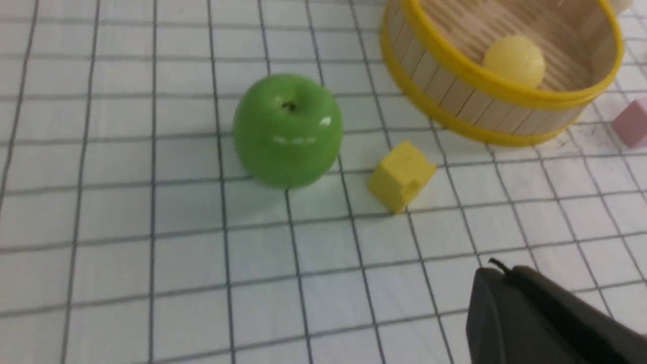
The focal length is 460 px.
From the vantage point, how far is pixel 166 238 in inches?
12.27

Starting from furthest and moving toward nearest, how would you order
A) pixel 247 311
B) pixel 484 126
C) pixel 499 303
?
pixel 484 126 > pixel 247 311 > pixel 499 303

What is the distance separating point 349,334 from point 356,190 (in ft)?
0.368

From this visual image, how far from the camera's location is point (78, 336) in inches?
10.68

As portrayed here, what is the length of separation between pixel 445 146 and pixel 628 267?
182 mm

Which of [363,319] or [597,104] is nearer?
[363,319]

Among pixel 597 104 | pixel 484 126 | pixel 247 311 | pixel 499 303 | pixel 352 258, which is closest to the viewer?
pixel 499 303

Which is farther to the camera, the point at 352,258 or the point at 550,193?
the point at 550,193

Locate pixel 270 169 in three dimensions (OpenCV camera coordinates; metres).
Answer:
(-0.038, -0.013, 0.311)

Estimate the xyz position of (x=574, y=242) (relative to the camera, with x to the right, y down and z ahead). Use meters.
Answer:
(0.209, 0.046, 0.385)

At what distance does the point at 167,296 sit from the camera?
29.3 cm

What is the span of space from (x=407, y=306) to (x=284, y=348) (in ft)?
0.300

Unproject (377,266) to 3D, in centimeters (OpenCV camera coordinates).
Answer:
(3.7, 5.8, 33.3)

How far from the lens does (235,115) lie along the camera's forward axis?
1.031ft

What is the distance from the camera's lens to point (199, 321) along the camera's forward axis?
0.290 meters

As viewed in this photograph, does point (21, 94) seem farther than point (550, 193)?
No

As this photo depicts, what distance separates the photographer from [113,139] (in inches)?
13.37

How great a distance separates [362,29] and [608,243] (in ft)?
0.974

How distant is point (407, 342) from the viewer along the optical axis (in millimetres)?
310

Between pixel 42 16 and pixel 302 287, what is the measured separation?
1.016ft

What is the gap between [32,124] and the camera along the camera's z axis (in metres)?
0.331

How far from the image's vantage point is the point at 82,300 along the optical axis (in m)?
0.282

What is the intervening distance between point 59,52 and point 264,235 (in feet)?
0.731
